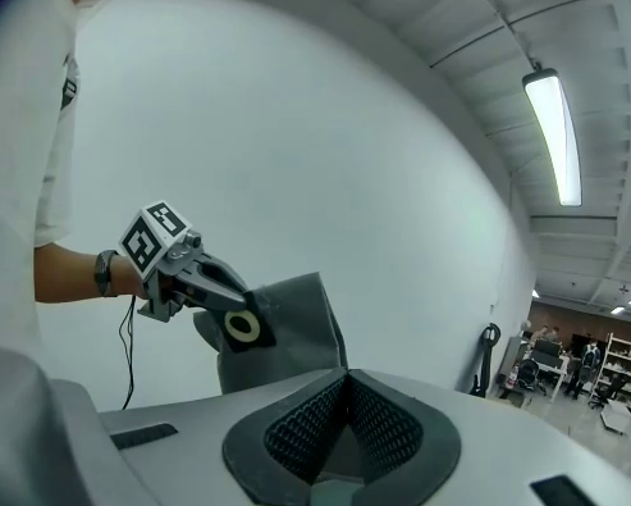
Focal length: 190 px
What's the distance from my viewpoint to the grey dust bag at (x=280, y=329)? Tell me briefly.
Maybe 263mm.

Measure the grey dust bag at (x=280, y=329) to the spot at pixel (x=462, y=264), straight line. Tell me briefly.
Roughly 1122mm in a straight line.

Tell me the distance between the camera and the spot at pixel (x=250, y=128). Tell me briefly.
Roughly 538mm from the viewpoint.

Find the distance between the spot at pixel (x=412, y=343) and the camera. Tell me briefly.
Roughly 823mm.

